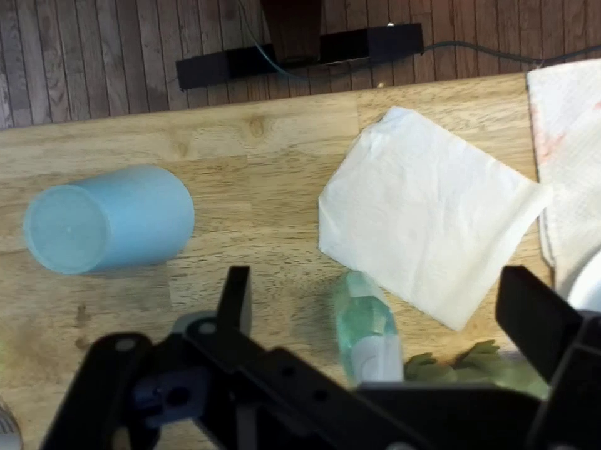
When you look at this picture and think about how far things are from the camera, which would you say is nearer, the point at (591, 422) or the point at (593, 83)?

the point at (591, 422)

What's the straight distance from the point at (493, 377) over to the point at (296, 92)?

1073 millimeters

Of the point at (50, 388) and the point at (571, 417), which has the smaller depth?

the point at (571, 417)

I want to know how far the point at (169, 87) is from the camera.

1342 millimeters

Is the point at (493, 377) set back farther from the camera than the point at (296, 92)? Yes or no?

no

Quick check: how far is the point at (591, 422) from the point at (50, 388)?

454 millimeters

What's the 3D distance the point at (571, 417) to the point at (169, 87)?

1404 millimeters

